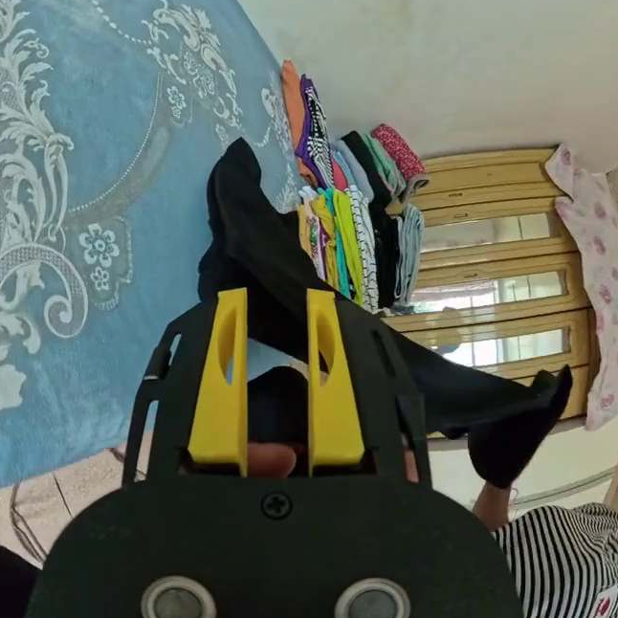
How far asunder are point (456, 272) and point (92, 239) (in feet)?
6.765

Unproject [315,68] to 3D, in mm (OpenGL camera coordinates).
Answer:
(64, 1071, -915)

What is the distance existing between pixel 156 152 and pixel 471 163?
2193 millimetres

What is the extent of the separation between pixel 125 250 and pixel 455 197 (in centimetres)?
208.6

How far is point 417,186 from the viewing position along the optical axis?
1.344 meters

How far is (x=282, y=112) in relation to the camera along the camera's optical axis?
808mm

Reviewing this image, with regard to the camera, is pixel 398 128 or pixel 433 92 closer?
pixel 433 92

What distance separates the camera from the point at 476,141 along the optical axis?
5.092 ft

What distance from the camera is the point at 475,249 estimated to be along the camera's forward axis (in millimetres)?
1737

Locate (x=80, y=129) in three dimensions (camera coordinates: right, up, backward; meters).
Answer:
(-0.229, 0.187, -0.172)

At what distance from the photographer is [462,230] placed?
5.876 feet

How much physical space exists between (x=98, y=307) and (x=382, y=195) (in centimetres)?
143.9

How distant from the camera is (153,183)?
0.906ft

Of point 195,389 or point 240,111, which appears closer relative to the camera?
point 195,389

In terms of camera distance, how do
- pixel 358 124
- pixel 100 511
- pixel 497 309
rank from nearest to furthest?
1. pixel 100 511
2. pixel 358 124
3. pixel 497 309

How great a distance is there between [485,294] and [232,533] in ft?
7.153

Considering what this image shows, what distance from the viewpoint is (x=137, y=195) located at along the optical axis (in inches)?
9.91

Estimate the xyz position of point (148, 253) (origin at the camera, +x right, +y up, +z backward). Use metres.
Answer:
(-0.181, 0.063, -0.266)

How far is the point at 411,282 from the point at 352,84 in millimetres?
1019

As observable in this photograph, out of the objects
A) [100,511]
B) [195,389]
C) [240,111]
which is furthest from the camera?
[240,111]

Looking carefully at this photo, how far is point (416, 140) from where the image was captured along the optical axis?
156.9 cm

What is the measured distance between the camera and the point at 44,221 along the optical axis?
0.148 m
